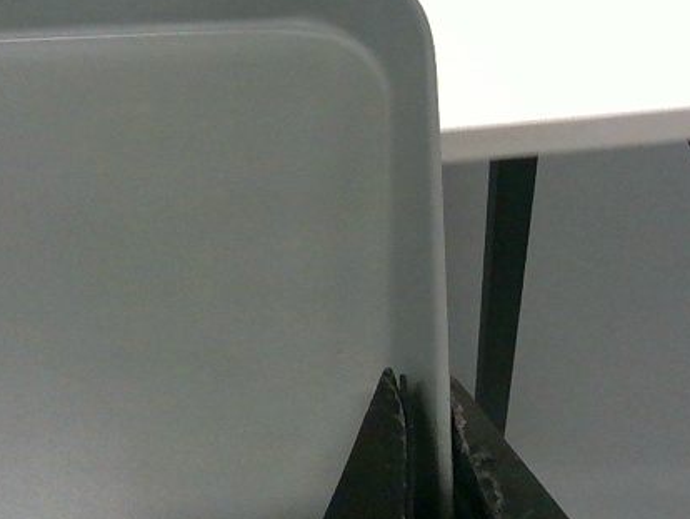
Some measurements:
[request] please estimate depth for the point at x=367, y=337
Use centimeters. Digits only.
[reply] 11.8
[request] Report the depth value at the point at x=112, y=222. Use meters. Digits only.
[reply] 0.125
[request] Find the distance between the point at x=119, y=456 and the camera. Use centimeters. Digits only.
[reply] 10.3
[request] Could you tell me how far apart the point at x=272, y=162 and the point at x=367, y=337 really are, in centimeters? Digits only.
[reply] 3.9
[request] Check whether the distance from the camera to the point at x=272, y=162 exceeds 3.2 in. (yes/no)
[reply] yes
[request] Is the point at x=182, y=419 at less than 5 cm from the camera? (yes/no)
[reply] no
